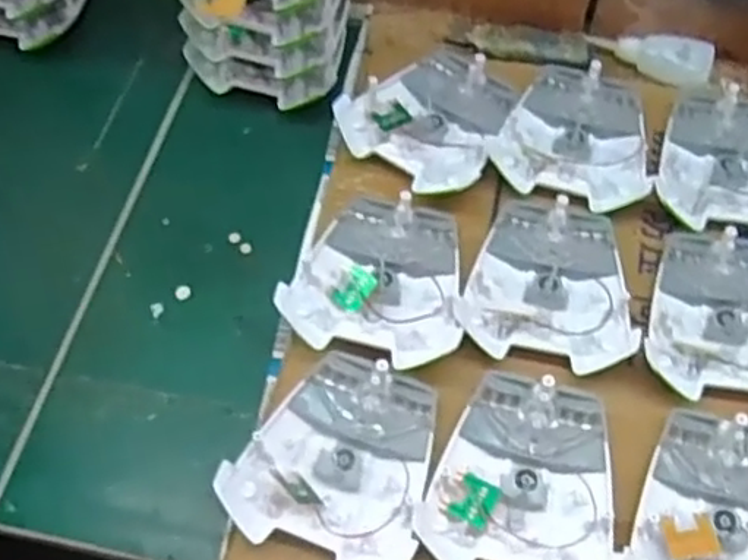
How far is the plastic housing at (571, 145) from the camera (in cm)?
56.3
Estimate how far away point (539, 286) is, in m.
0.497
